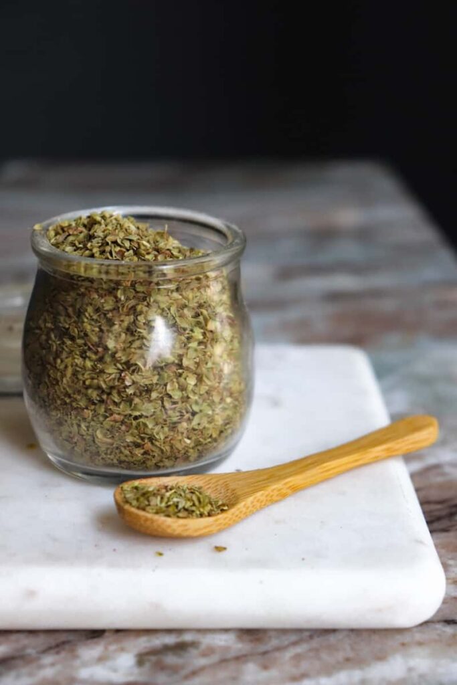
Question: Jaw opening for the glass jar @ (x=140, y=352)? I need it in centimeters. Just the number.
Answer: 6.9

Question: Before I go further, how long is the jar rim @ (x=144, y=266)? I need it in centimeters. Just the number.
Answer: 6.3

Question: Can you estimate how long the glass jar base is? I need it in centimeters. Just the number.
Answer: 5.3

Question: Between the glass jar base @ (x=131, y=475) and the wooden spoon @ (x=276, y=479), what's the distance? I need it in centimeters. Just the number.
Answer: 4.4

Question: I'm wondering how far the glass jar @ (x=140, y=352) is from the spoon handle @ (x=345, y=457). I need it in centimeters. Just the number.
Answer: 7.7

